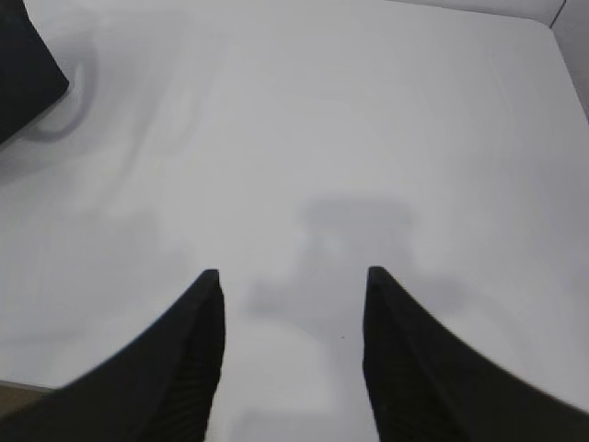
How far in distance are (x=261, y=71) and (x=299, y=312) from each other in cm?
31.3

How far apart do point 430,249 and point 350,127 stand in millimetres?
167

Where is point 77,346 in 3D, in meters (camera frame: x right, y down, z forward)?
(-0.166, 0.108, 0.346)

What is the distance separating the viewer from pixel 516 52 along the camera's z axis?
0.61 m

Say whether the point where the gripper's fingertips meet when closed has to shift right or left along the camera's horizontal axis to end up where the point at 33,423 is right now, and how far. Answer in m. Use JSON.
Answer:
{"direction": "left", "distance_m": 0.033}

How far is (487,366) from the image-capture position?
76mm

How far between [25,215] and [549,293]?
1.547 ft

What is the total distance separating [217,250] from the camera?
402 millimetres

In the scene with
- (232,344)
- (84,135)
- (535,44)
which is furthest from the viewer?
(535,44)

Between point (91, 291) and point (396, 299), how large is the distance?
33.7cm

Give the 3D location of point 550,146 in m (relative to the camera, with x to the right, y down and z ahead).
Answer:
(0.284, -0.064, 0.508)

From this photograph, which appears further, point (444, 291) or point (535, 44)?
point (535, 44)

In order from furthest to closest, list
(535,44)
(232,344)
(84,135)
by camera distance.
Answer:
(535,44) → (84,135) → (232,344)

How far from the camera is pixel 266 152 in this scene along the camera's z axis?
475 millimetres

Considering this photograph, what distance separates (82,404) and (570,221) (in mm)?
487

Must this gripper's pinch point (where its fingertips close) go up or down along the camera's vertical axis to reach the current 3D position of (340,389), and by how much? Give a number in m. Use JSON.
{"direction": "down", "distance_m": 0.113}

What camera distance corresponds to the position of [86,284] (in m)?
0.38

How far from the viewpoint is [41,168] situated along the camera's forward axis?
44.3 cm

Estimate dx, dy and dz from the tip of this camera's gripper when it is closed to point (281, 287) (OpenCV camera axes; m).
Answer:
(-0.012, 0.046, 0.264)

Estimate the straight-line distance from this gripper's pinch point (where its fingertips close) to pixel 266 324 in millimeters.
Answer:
255

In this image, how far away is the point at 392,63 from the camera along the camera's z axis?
1.901ft

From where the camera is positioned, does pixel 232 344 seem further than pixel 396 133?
No

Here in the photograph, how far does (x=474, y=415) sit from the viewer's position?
60mm

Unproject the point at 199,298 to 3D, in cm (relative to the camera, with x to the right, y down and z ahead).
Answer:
(-2.1, 2.0, 9.8)

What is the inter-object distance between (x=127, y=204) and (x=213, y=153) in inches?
3.94

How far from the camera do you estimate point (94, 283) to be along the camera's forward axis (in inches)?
14.83
